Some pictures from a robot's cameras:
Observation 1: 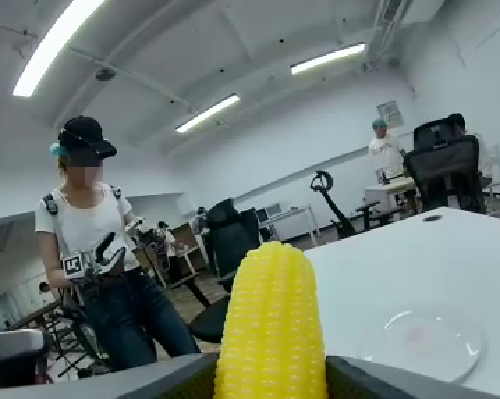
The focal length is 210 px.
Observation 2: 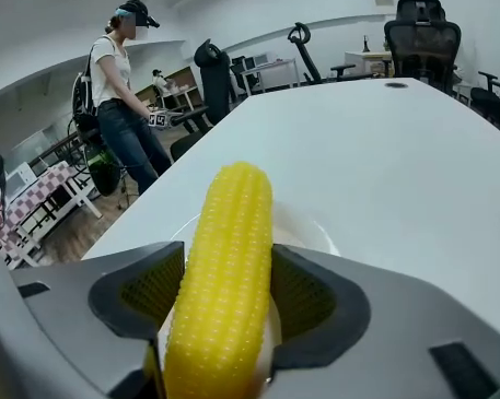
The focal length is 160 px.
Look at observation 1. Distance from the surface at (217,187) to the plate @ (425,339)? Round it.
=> About 5.3 m, straight-line.
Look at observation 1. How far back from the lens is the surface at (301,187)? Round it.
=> 4.7 m from the camera.
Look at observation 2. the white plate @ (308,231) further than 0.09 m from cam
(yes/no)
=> Yes
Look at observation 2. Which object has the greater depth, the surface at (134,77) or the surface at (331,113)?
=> Looks like the surface at (134,77).
